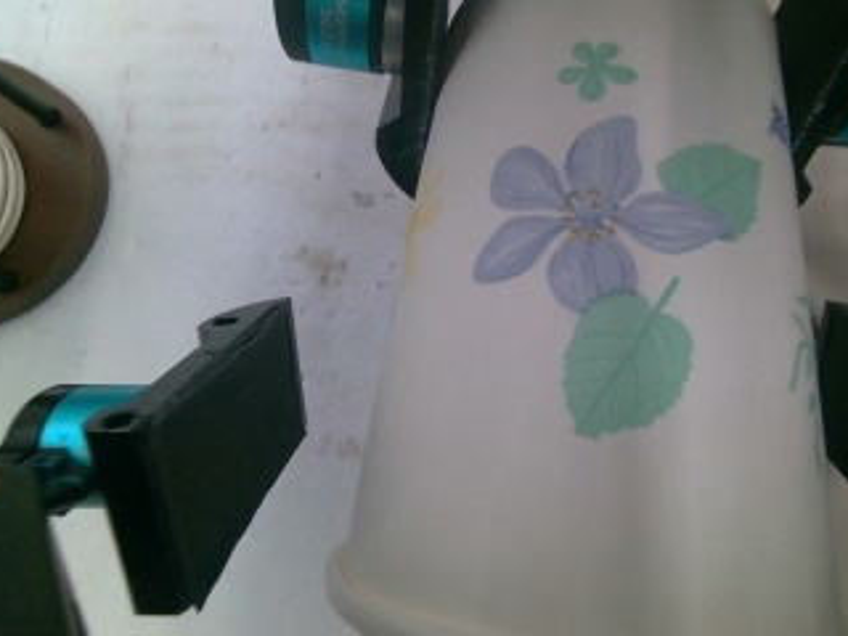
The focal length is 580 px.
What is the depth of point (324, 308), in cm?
21.9
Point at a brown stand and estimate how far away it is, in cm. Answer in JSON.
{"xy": [56, 215], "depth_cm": 21.2}
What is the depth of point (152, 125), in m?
0.230
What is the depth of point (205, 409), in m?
0.069
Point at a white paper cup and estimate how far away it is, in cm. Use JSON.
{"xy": [602, 372], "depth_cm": 5.4}
